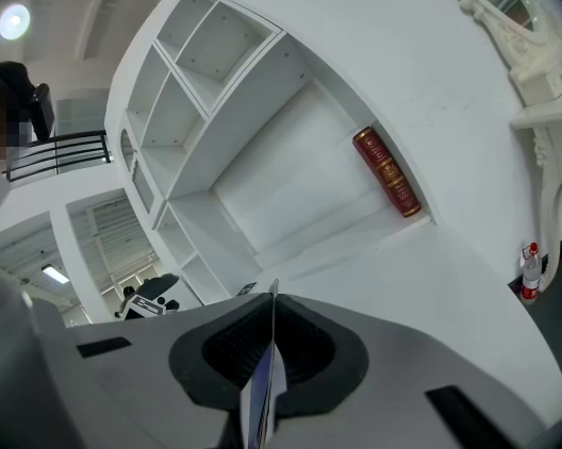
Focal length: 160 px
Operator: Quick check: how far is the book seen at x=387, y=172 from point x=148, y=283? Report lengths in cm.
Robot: 136.8 cm.
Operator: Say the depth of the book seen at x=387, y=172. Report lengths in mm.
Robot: 311 mm.
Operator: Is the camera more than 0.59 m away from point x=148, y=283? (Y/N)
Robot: Y.
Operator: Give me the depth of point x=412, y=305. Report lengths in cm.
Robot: 16.6 cm.
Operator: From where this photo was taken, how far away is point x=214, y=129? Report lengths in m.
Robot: 0.402 m.
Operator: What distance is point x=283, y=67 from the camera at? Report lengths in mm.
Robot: 316 mm.
